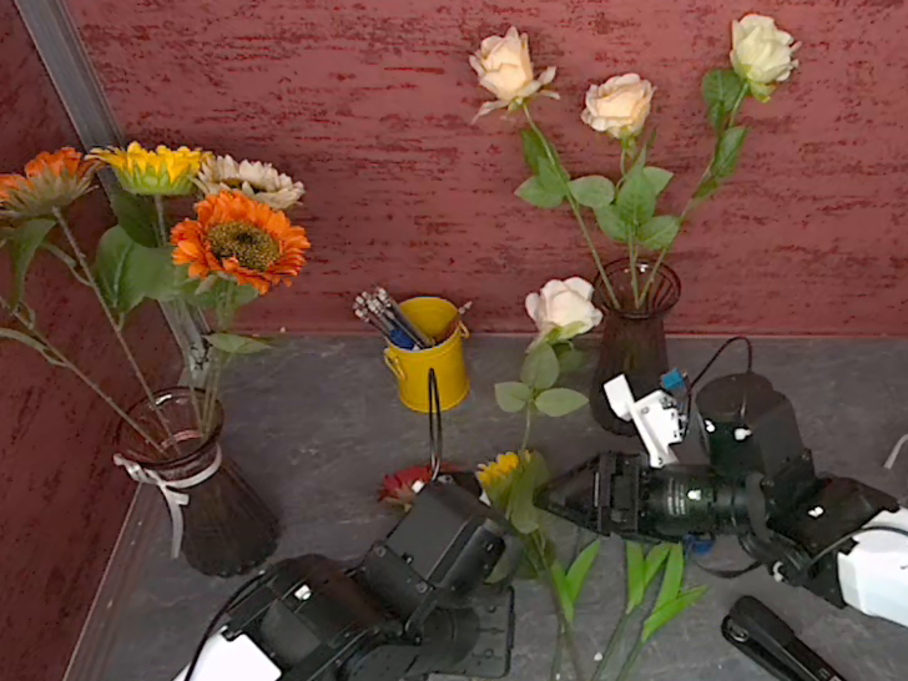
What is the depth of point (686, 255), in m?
1.165
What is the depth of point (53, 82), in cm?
94.6
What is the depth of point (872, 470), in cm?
111.1
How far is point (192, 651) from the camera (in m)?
0.944
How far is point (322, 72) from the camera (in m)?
0.970
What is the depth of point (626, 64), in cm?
95.5
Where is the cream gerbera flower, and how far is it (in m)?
(222, 172), 0.798 m
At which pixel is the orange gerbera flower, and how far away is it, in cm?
(53, 180), 74.6 cm
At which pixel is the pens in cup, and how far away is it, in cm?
(376, 306), 102.4 cm
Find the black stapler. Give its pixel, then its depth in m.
(750, 625), 0.919 m
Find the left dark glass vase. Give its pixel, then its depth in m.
(172, 435), 0.905 m
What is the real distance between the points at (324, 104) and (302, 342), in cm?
35.4
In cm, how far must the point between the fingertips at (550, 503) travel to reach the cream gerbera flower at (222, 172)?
41.2
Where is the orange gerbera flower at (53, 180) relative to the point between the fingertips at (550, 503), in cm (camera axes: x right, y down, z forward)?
-41.0, -27.0, -3.6
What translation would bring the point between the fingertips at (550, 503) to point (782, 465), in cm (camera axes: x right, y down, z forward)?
17.2, -3.9, -13.5
